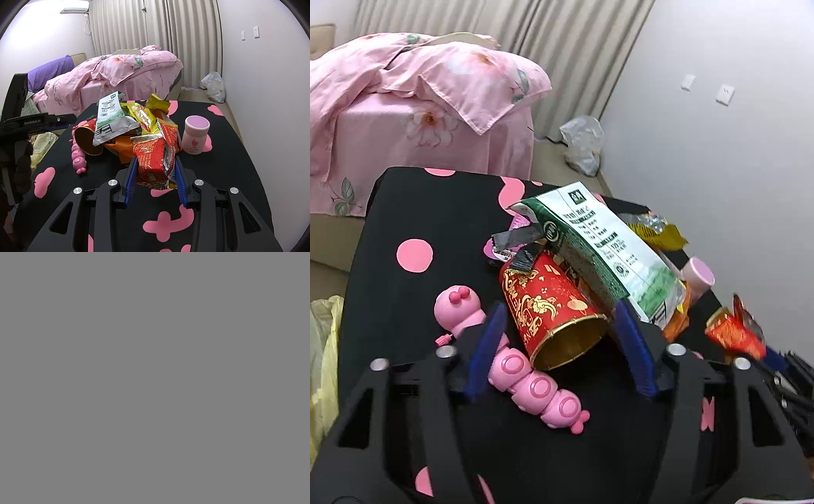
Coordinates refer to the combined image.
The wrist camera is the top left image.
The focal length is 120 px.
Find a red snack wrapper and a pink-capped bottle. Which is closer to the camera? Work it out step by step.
Red snack wrapper: pixel (153, 159), depth ~ 11.4 cm
Pink-capped bottle: pixel (195, 135), depth ~ 21.3 cm
Depths: 11.4 < 21.3
Closer to the camera: red snack wrapper
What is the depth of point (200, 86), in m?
2.01
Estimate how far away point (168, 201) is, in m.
0.16
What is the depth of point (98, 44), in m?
2.04
